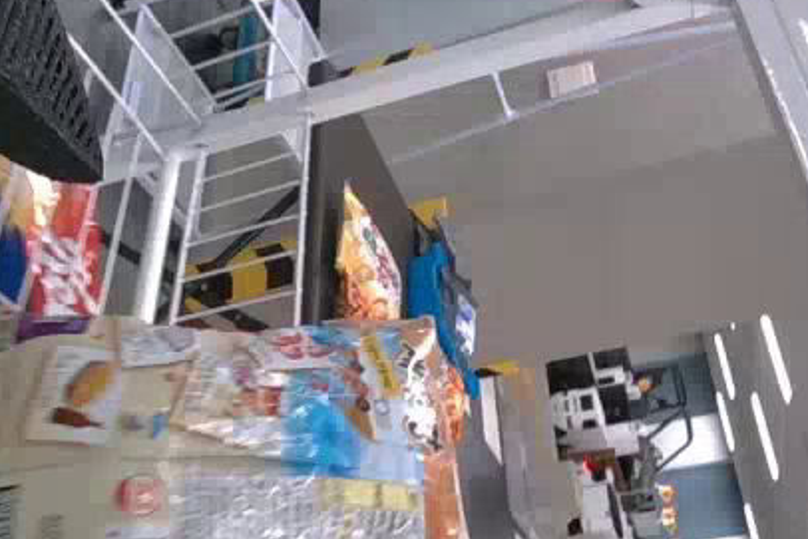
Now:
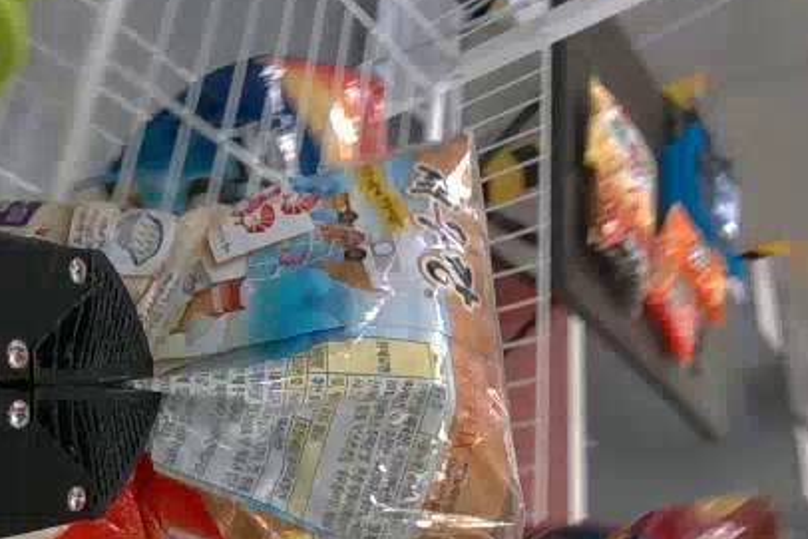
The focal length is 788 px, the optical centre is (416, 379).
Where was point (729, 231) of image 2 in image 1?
[467, 349]
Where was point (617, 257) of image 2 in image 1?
hidden
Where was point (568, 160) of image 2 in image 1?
[316, 263]
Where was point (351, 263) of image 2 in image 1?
moved
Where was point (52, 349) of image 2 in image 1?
moved
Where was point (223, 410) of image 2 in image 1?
moved
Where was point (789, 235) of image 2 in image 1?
[516, 356]
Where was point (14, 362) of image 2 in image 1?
moved
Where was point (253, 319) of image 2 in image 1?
moved
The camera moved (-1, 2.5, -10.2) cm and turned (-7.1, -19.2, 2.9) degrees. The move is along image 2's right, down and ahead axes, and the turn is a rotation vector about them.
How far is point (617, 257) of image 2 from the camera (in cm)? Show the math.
Match in image 1: hidden, so can't triangulate
Estimated depth ~ 127.1 cm
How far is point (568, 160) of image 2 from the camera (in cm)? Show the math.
Match in image 1: (316, 263)
Lens distortion: small
Corrected for the turn = (316, 263) rotated by (7.1, 19.2, -2.9) degrees = (575, 156)
Parallax in x = 575 - 568 = 7 px, too small to triangulate
Estimated depth ~ 126.5 cm
